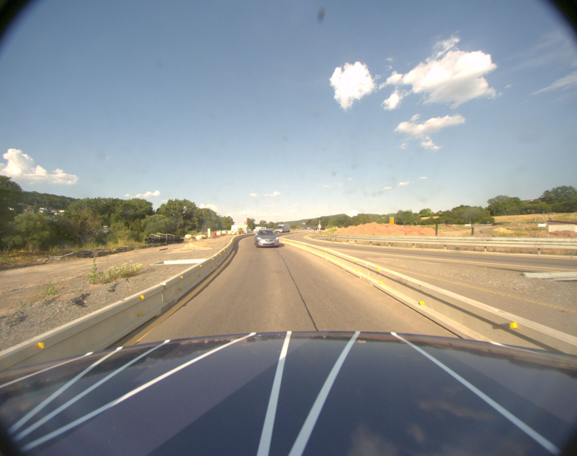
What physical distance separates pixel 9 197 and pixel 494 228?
177405 mm

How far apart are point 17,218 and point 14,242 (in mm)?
8545

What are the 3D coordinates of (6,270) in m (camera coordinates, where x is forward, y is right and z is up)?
(10.47, -14.66, -2.08)

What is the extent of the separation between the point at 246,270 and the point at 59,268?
36.4ft

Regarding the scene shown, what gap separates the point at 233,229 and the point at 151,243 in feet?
137

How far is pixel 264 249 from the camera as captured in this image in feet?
50.7

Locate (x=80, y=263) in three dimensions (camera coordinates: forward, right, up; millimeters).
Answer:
(12846, -13250, -2078)

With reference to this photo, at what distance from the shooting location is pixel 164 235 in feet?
88.0

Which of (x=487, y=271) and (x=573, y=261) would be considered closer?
(x=487, y=271)

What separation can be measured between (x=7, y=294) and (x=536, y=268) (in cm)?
1833

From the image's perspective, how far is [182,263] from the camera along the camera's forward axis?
10.1 meters

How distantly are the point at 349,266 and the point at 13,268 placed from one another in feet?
55.2

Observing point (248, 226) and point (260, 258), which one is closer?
point (260, 258)

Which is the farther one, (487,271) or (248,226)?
(248,226)

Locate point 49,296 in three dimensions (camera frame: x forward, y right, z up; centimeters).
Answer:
(595, -705, -195)

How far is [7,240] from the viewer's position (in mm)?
69592

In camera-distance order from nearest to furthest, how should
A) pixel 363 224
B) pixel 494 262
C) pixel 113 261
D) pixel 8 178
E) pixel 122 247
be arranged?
pixel 494 262 < pixel 113 261 < pixel 122 247 < pixel 363 224 < pixel 8 178

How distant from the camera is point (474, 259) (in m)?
10.4

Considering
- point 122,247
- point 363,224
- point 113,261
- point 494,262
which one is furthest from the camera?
point 363,224

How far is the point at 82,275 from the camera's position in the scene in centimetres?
892

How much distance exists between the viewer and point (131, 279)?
288 inches

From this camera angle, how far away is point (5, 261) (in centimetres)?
1194

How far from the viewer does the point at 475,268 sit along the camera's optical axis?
7.56 m
